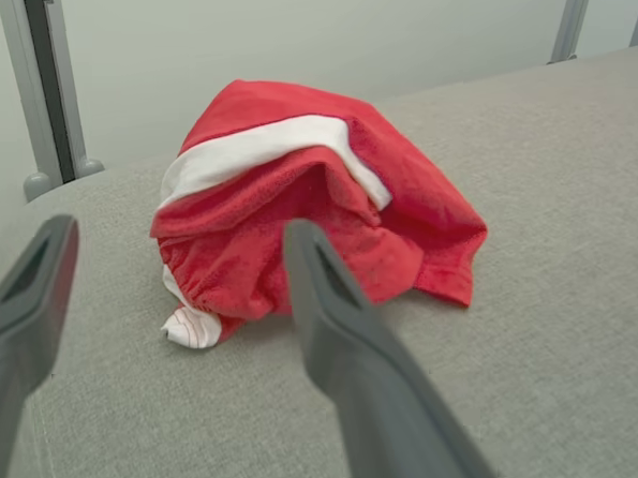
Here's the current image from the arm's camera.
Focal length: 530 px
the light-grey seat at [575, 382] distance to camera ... 0.275m
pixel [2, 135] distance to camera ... 0.606m
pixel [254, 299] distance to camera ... 0.251m
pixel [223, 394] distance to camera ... 0.251m
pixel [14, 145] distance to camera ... 0.623m
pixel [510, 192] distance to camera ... 0.407m
